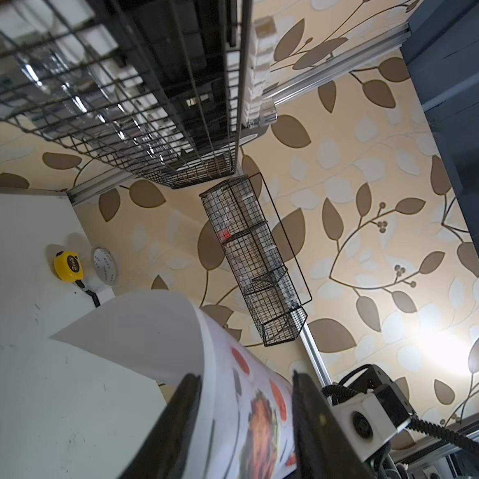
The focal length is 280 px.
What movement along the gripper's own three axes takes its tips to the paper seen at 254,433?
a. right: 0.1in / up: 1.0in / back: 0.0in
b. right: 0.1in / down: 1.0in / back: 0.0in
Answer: b
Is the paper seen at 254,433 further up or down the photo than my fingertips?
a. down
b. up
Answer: a
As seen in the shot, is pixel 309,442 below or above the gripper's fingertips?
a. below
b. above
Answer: a
